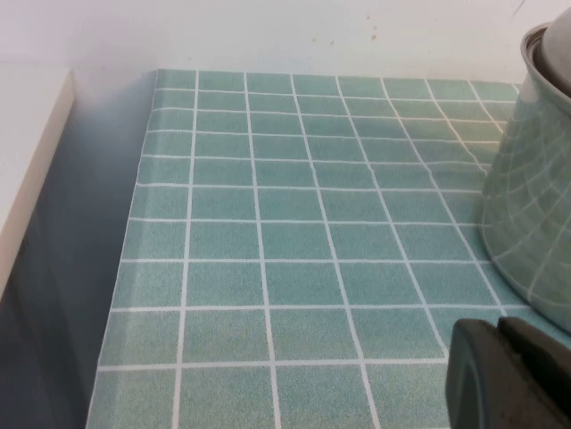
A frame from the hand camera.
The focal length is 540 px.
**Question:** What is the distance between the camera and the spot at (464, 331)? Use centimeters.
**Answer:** 10.5 cm

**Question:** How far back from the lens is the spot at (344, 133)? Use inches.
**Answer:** 19.8 in

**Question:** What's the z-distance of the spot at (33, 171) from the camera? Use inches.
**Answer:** 16.5 in

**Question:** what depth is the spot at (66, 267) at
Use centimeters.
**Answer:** 68.9 cm

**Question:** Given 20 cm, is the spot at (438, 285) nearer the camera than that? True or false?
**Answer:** false

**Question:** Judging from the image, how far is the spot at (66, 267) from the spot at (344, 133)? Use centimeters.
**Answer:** 40.5 cm

